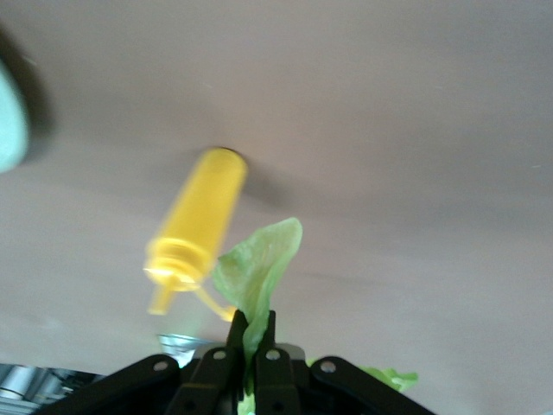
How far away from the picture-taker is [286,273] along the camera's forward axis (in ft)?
1.516

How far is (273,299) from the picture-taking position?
19.96 inches

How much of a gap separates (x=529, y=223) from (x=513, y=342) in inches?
10.22

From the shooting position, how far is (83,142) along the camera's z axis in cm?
35.7

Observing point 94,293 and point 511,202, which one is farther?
point 94,293

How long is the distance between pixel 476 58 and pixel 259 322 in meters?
0.259

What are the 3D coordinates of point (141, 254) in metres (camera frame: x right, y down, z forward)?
(-0.196, 0.065, 0.475)

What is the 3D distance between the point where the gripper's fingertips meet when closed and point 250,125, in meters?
0.210

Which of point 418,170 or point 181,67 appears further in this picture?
point 418,170

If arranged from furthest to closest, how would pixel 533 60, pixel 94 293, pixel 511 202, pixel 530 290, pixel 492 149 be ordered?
pixel 94 293 > pixel 530 290 > pixel 511 202 > pixel 492 149 > pixel 533 60

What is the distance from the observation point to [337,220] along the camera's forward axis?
38.4 cm

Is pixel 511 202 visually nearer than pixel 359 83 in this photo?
No

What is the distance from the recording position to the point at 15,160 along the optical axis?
0.351 meters

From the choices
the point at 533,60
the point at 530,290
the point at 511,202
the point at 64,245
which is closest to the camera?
the point at 533,60

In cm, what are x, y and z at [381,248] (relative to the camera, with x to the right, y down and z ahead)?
(12.4, 4.8, 40.5)

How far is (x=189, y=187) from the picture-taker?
0.300 m

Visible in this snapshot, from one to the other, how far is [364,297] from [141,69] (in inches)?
15.48

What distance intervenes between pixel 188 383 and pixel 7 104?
14.29 inches

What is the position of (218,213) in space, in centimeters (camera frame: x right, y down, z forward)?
(-5.0, 0.3, 27.7)

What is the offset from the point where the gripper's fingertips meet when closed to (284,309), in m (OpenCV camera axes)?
(0.020, 0.096, 0.356)

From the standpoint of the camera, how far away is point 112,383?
0.101 m

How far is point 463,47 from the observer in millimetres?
254

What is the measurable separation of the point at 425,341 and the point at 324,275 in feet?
0.747

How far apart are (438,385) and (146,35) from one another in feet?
2.380

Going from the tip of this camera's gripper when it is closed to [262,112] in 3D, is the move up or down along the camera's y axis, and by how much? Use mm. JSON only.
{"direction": "up", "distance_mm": 149}

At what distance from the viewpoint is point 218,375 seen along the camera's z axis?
106 mm

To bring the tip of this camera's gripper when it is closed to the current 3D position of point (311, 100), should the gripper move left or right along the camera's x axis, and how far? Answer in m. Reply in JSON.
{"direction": "right", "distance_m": 0.040}
